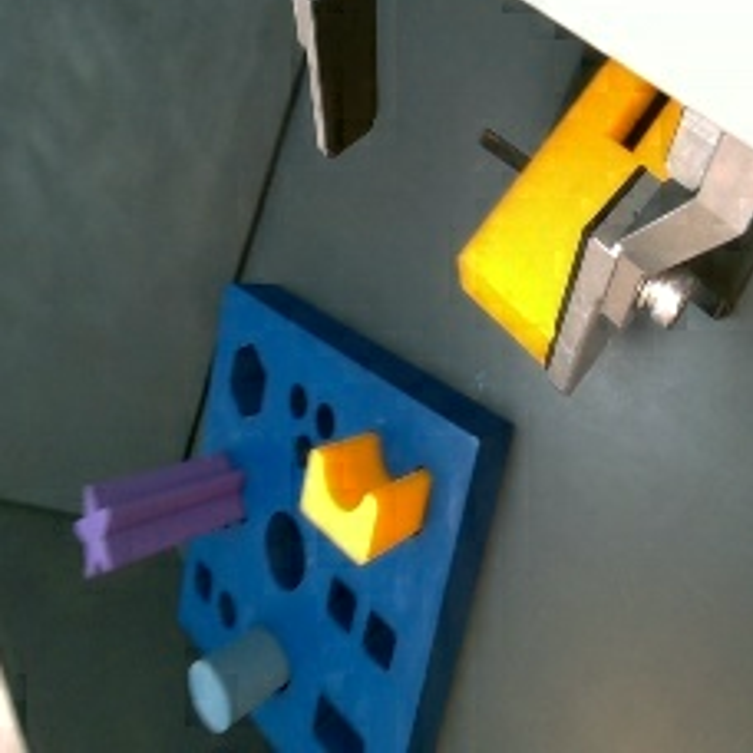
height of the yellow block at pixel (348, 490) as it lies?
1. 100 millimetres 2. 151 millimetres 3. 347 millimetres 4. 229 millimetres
1
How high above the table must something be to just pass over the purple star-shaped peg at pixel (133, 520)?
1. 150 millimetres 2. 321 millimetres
1
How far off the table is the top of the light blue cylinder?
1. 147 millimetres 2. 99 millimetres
2
